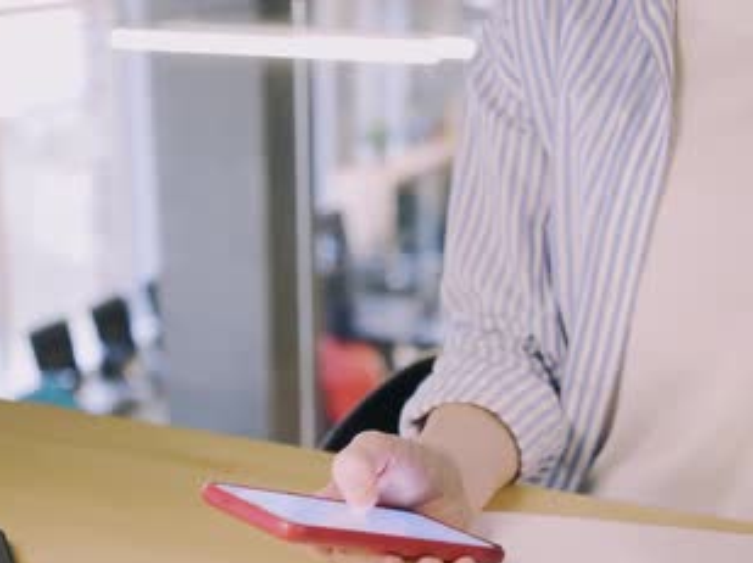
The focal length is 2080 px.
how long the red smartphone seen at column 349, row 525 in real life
14.5cm, roughly.
